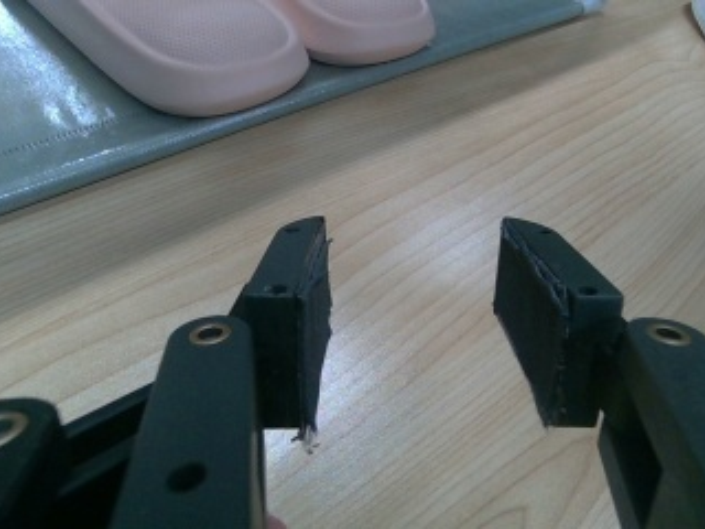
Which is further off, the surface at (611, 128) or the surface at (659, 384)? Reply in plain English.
That's the surface at (611, 128).

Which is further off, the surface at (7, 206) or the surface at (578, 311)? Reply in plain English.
That's the surface at (7, 206).

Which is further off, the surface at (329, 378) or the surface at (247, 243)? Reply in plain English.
That's the surface at (247, 243).

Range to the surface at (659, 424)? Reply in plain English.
Around 5.8 centimetres.

